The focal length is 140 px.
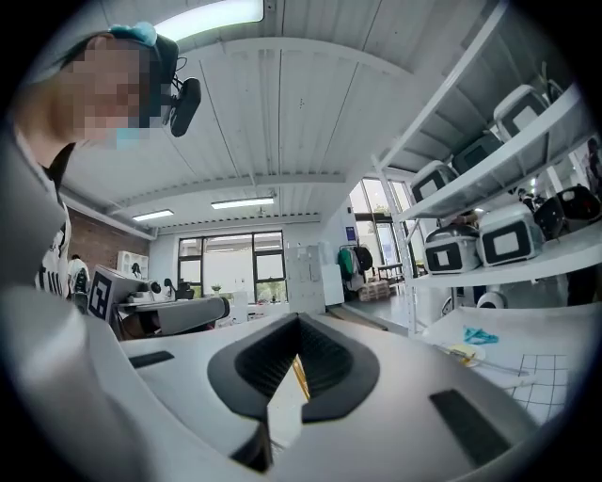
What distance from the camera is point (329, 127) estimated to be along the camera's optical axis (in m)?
1.478

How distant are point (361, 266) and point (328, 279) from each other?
895 millimetres

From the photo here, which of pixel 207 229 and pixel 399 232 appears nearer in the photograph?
pixel 399 232

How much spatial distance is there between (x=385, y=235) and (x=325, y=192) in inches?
101.74

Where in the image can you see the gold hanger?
(298,377)

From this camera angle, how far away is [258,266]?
12.426 feet

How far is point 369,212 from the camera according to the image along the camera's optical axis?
14.135 feet

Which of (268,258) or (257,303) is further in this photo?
(268,258)

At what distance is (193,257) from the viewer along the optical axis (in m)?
3.588

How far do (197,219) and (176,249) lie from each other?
121.0 centimetres

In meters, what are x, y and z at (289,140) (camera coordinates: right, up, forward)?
(-0.154, 1.308, 1.631)

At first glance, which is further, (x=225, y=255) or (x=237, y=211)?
(x=225, y=255)

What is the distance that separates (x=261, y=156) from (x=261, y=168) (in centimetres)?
23.4

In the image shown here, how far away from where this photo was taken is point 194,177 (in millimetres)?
1897

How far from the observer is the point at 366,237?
4.070m

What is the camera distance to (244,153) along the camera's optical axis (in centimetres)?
171.4

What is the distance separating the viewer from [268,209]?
3.408 metres

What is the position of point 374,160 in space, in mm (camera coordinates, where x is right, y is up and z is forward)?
(566, 619, 939)
